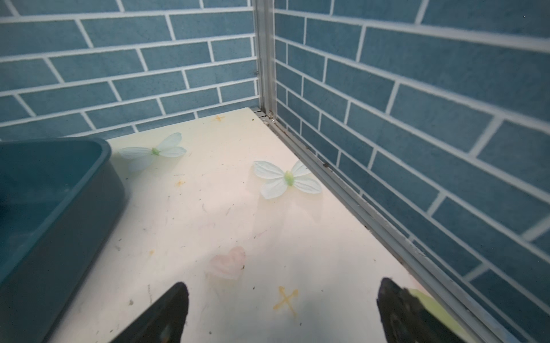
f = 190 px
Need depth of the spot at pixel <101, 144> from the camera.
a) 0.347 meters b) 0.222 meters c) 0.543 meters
b
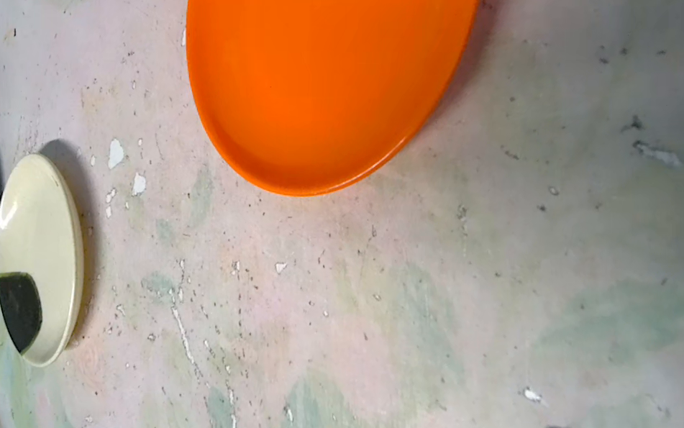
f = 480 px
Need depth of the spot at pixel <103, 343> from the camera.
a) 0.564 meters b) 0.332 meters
b
